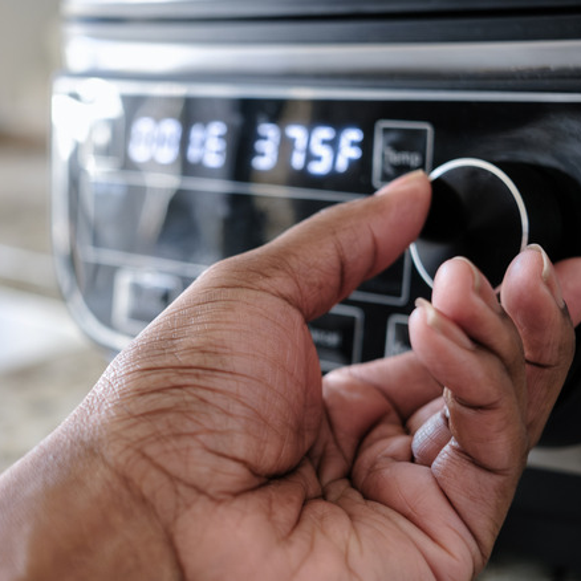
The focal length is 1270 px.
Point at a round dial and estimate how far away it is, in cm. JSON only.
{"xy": [487, 216], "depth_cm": 36.4}
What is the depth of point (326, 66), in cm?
40.5
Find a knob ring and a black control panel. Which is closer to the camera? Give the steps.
Knob ring: at (502, 179), depth ≈ 36.2 cm
Black control panel: at (334, 151), depth ≈ 40.1 cm
Depths: 36.2 < 40.1
Closer to the camera: knob ring
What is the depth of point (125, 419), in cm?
33.7
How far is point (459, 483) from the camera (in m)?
0.335
